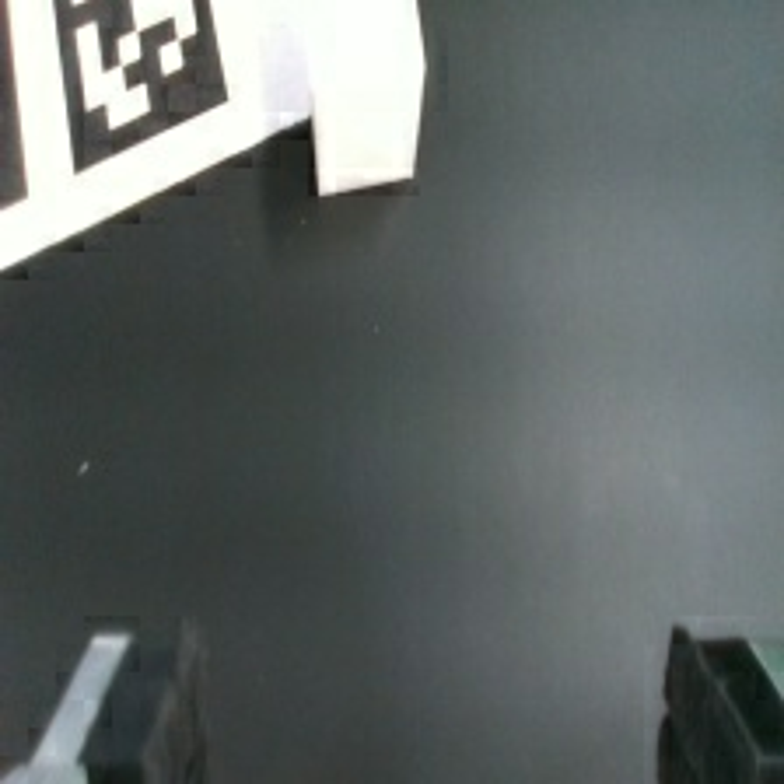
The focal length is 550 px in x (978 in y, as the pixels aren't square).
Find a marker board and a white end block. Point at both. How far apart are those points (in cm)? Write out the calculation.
Marker board: pixel (106, 106), depth ≈ 17.4 cm
White end block: pixel (369, 124), depth ≈ 15.6 cm
Offset across the image ≈ 8.3 cm
Depth offset = 17.4 − 15.6 = 1.8 cm
Straight-line distance = √(offset across the image² + depth offset²) = √(8.3² + 1.8²) = 8.5 cm
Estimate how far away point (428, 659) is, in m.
0.146
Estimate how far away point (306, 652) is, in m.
0.144
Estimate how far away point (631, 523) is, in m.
0.157
